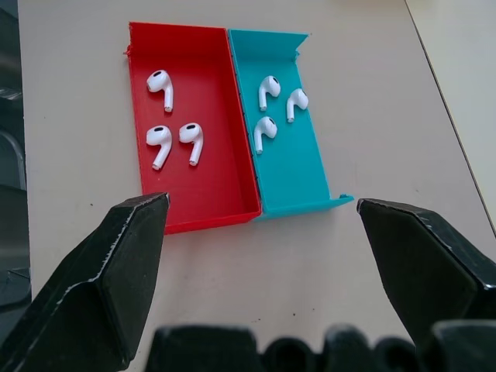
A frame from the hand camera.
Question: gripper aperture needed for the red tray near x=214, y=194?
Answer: Around 77 millimetres, I'd say.

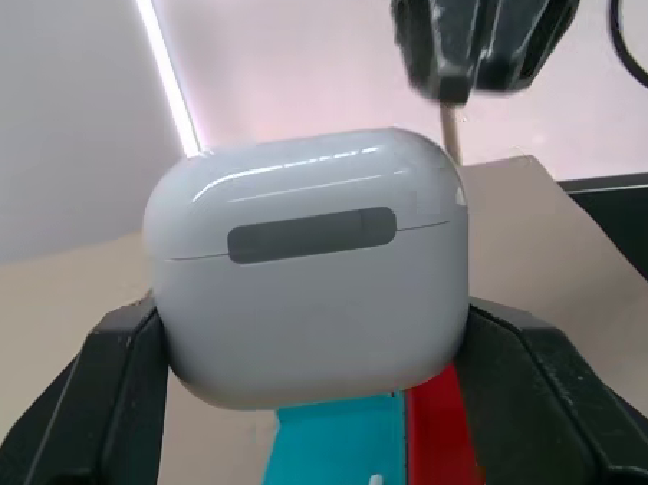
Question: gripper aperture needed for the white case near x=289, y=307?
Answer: Around 49 millimetres, I'd say.

